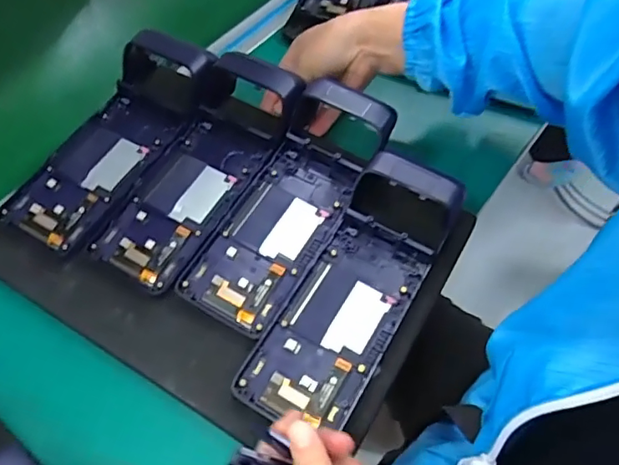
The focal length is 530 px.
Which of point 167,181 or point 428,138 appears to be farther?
point 428,138

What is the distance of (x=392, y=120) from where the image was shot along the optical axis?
0.443m

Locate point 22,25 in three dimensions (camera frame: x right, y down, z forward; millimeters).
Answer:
(-485, -349, 903)

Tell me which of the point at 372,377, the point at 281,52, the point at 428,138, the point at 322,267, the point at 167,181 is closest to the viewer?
the point at 372,377

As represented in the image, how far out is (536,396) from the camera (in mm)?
209

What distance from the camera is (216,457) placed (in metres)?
0.358

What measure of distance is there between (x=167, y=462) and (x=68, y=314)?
0.132m

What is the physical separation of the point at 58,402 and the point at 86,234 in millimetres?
129

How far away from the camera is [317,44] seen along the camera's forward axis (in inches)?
18.59

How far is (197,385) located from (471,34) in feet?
1.078

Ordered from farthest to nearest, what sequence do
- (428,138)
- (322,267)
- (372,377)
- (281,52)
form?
(281,52), (428,138), (322,267), (372,377)

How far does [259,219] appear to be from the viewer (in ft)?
1.414

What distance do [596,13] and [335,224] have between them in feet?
0.773

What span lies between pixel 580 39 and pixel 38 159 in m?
0.975

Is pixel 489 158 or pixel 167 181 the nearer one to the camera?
pixel 167 181

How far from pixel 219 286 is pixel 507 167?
306 millimetres

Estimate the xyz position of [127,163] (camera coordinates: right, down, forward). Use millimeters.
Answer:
(-159, -60, 465)

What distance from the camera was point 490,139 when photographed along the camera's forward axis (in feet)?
1.675

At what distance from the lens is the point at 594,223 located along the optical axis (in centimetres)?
139.0

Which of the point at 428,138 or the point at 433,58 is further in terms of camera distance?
the point at 428,138

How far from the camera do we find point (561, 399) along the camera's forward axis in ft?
0.641

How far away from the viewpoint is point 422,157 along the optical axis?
20.38 inches

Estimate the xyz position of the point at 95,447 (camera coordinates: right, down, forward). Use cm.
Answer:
(-15.1, 15.1, 37.6)
